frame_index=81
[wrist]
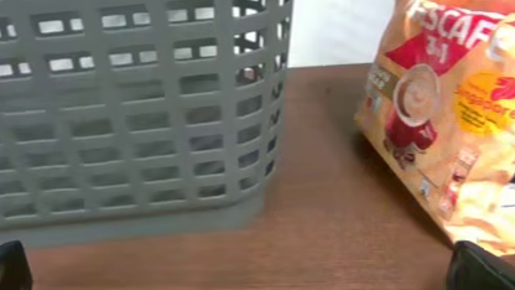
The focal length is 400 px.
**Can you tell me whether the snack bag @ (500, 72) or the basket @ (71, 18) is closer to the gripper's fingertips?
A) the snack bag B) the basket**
B

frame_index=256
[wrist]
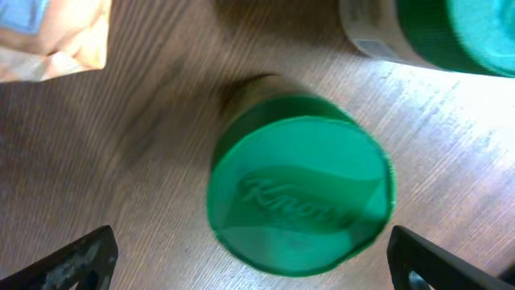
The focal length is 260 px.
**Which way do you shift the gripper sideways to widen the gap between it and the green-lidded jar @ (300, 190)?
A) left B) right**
A

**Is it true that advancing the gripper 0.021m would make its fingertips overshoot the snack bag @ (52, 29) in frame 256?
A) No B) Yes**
A

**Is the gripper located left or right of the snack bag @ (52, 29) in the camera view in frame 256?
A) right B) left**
A

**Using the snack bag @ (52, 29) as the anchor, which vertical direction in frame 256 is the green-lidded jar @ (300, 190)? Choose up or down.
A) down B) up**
A

